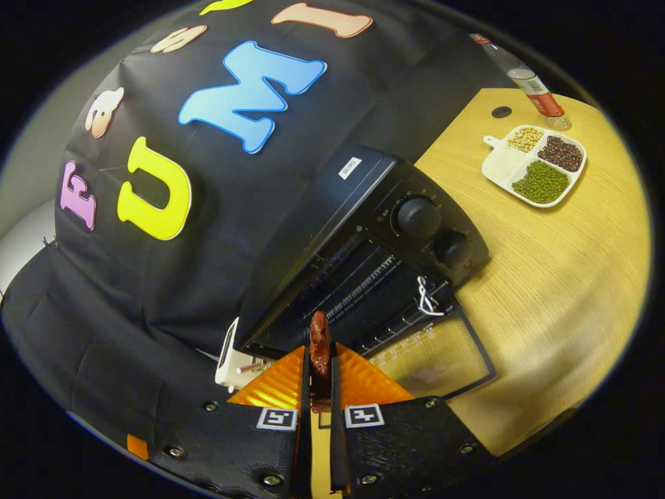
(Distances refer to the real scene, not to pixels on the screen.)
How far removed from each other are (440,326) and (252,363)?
39.3 cm

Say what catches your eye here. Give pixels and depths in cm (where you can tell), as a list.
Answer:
- wooden table (549, 277)
- oven door (436, 357): 20.1 cm
- divided dish (535, 165)
- electric oven (370, 242)

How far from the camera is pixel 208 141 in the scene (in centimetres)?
43.1

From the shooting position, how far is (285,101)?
0.40m

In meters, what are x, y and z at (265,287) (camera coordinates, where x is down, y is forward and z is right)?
(0.053, 0.264, -0.083)

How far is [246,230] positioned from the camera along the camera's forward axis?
1.955 feet

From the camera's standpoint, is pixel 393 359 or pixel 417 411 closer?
pixel 417 411

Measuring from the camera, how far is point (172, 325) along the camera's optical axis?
735mm

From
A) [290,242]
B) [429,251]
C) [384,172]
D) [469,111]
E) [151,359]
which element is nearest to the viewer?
[384,172]

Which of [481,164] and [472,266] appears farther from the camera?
[481,164]

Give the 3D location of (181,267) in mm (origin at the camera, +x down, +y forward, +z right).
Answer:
(69, 631, -515)

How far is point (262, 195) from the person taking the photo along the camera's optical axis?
53.8cm

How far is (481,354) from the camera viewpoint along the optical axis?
0.16m

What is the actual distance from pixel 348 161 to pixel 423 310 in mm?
210

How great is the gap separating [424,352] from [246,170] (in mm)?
555

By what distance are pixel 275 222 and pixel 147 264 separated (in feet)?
1.77

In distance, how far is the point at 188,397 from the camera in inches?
27.04

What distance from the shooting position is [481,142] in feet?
1.01
